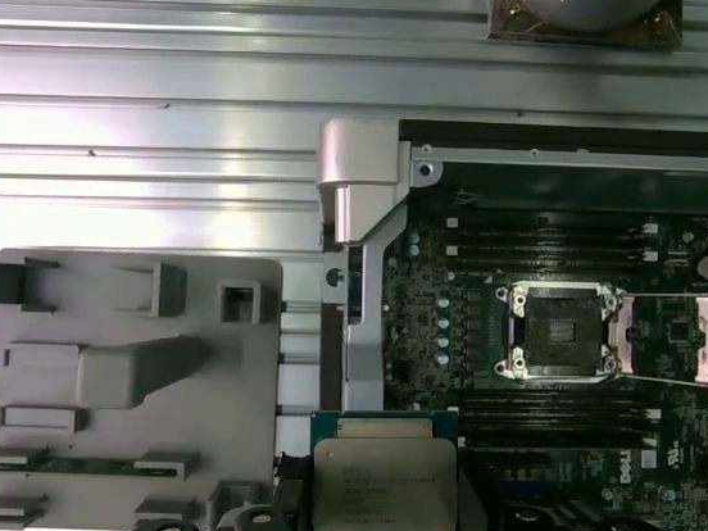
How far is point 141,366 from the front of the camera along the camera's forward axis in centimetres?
25.6

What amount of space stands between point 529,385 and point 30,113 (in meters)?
0.439

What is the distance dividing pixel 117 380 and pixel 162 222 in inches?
7.07

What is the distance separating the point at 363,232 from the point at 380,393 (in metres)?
0.072

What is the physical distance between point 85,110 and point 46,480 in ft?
0.935

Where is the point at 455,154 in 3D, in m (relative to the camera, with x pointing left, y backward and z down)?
(-0.047, -0.235, -0.051)

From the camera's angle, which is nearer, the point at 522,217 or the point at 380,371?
the point at 380,371

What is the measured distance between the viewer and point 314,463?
0.148 meters

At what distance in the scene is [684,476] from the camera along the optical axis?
0.375 metres

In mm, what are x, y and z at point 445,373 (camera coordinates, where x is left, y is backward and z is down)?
(-68, -376, 81)

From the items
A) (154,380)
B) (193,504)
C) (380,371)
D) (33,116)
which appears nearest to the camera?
(380,371)

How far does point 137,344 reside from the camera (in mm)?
281

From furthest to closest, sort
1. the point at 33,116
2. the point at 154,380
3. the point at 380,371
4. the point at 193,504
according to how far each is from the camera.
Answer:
the point at 33,116, the point at 193,504, the point at 154,380, the point at 380,371

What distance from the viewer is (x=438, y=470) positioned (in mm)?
149

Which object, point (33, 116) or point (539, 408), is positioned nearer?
point (539, 408)

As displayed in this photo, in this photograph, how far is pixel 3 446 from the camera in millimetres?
369

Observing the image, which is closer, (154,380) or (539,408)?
(154,380)

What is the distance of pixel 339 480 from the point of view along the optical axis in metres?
0.148

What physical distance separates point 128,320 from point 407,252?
21.6 centimetres

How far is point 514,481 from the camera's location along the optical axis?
0.365m

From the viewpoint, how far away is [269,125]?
405 millimetres

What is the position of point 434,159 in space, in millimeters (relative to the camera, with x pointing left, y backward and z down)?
(-37, -235, -48)

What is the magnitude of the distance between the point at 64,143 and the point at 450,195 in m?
0.301
